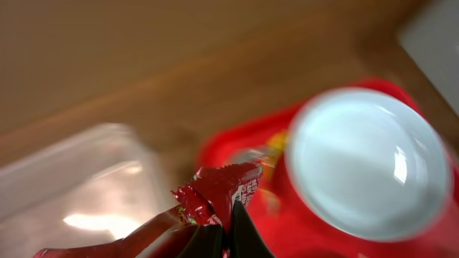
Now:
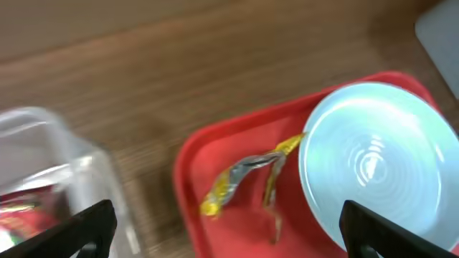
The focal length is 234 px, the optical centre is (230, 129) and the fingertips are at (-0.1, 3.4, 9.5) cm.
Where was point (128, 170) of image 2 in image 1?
[168, 166]
